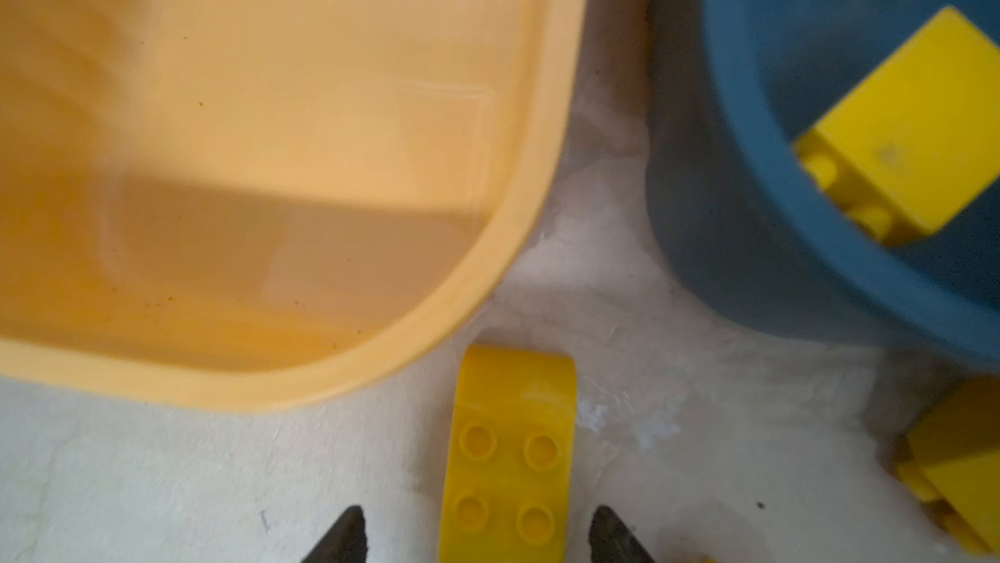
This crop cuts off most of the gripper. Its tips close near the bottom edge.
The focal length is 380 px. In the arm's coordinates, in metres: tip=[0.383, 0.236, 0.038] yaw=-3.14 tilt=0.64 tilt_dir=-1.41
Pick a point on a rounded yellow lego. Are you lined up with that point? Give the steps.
Rounded yellow lego: pixel (509, 468)
Spot straight below the gripper: (475, 537)
Offset right in the image ≈ 0.009 m
Offset up in the image ≈ 0.015 m
Image right, in the arm's axes = (cos(yaw), sin(yaw)) = (cos(-3.14), sin(-3.14)) = (-1.000, -0.002)
Image up, in the arm's axes = (-sin(yaw), cos(yaw)) = (0.002, -1.000)
Move = offset right * image right + offset up * image up = 0.009 * (-1.000, -0.002) + 0.015 * (0.002, -1.000) = (-0.009, -0.015) m
Goal = tip + move = (0.383, 0.236) + (-0.009, -0.015) = (0.374, 0.221) m
Distance to move = sqrt((-0.009)^2 + (-0.015)^2) = 0.017 m
Lined up (within 0.02 m)? 0.017 < 0.02, so yes
